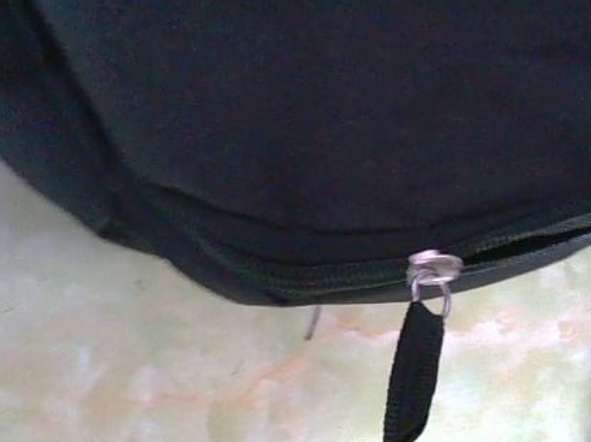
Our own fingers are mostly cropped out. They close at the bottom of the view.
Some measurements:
### State the distance between the gripper fingertips and the dark fabric at [413, 373].
A: 0.014 m B: 0.026 m
B

